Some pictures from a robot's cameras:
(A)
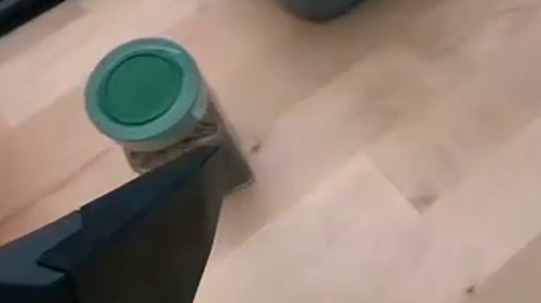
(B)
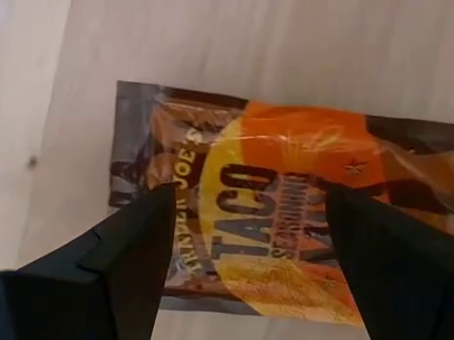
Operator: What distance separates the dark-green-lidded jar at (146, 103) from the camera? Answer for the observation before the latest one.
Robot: Looks like 7.8 inches.
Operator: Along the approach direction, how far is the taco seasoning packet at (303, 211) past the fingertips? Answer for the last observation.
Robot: Around 0.2 inches forward.
